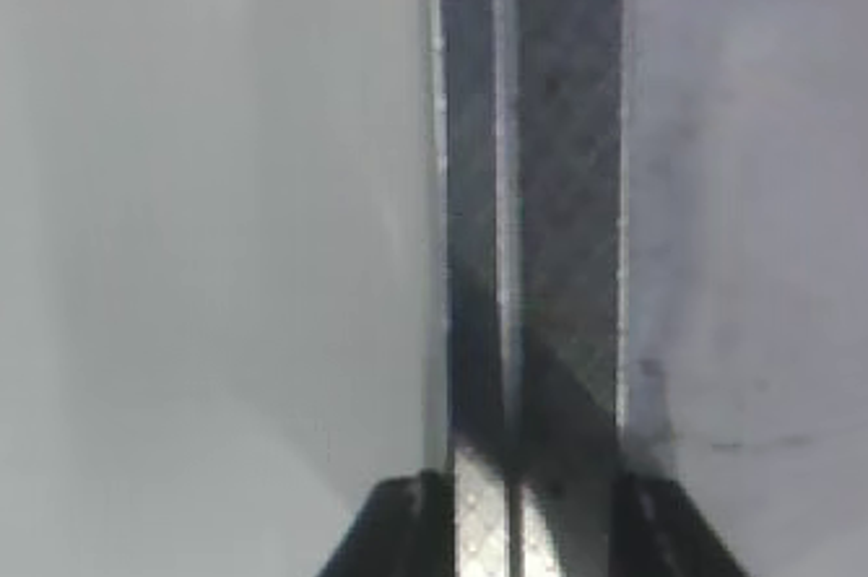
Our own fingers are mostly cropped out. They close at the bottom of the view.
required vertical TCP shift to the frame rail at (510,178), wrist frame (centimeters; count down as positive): -3.8
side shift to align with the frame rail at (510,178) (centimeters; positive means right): -0.2
